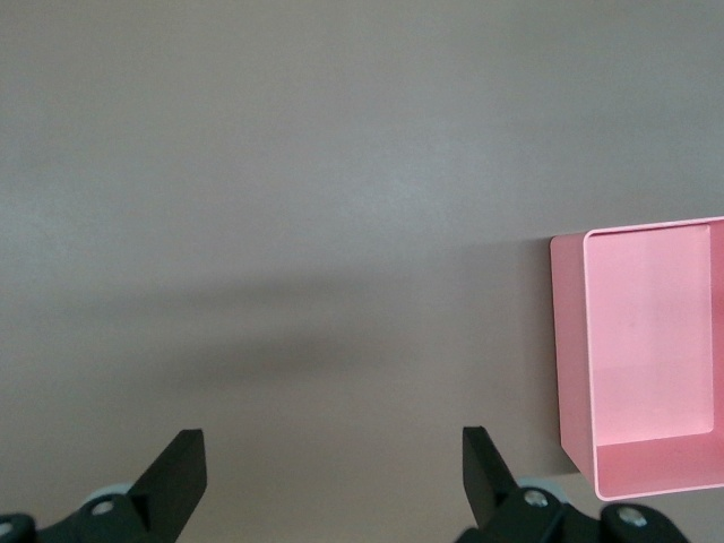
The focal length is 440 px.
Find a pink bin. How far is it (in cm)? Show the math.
Pixel: (637, 289)
Endpoints: (636, 226), (651, 494)
Size in pixels = √((651 - 636)² + (494 - 226)²) = 268 px
Real size ≈ 33.0 cm
Distance = focal length × real size / size in pixels = 440 × 33.0 / 268 = 54.2 cm
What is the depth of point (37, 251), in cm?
54.9
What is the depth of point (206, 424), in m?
0.578
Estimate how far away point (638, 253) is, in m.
0.585
